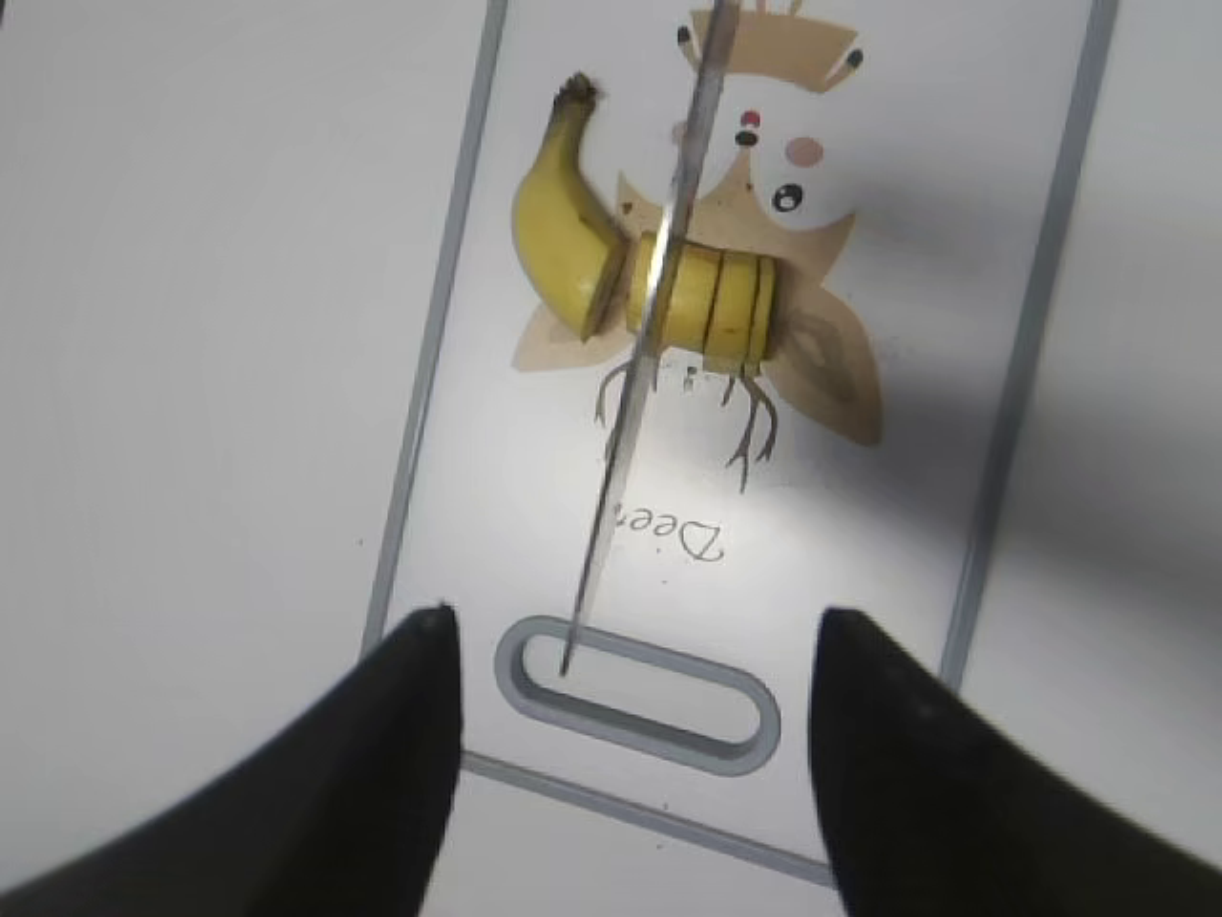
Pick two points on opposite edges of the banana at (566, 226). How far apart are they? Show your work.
Actual size ≈ 7.7 cm
Opposite edges: (547, 128), (589, 338)
Apparent size = √((589 - 547)² + (338 - 128)²) = 214 px
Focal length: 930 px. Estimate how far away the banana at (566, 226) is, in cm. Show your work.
Depth = focal length × actual size / apparent size = 930 × 7.7 / 214 = 33.5 cm
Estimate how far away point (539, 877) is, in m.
0.37
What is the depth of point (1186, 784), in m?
0.32
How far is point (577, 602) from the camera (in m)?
0.36
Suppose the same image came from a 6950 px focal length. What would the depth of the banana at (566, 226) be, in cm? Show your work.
Depth = focal length × actual size / apparent size = 6950 × 7.7 / 214 = 250.1 cm
